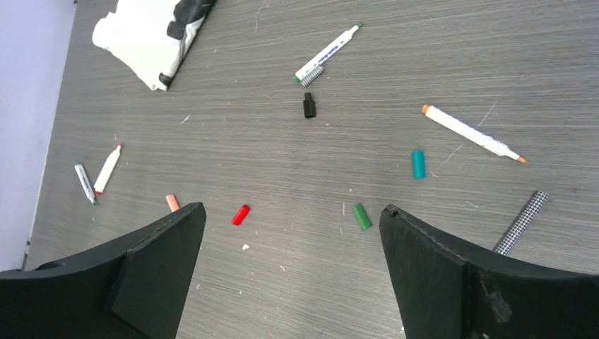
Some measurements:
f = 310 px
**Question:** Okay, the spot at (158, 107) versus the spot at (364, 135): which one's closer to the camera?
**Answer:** spot at (364, 135)

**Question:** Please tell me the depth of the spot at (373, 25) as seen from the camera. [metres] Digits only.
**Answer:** 0.39

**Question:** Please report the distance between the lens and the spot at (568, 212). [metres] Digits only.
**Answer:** 0.28

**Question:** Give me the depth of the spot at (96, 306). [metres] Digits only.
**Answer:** 0.07

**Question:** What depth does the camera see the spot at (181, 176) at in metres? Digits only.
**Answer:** 0.50

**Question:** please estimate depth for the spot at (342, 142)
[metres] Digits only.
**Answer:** 0.39

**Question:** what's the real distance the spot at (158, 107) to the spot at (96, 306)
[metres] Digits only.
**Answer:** 0.54

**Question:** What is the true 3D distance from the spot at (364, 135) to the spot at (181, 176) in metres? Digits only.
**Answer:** 0.31

